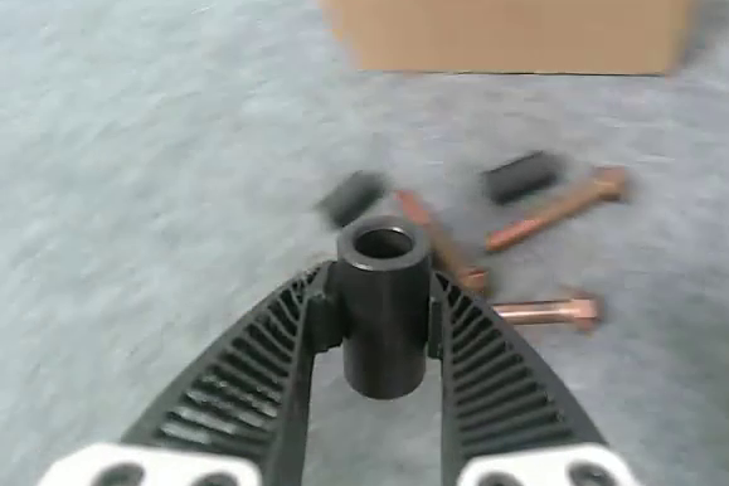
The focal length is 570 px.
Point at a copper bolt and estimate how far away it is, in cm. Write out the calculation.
Pixel: (608, 183)
Edge pixels: (487, 235), (628, 175)
Span in the image = sqrt((628 - 487)^2 + (235 - 175)^2) = 153 px
Actual span: about 7.1 cm
Distance from the camera = focal length * actual span / span in the image = 570 * 7.1 / 153 = 26.5 cm
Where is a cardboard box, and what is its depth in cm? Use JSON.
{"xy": [519, 13], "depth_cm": 28.6}
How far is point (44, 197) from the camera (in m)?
0.38
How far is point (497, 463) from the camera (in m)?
0.08
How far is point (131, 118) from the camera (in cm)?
39.6
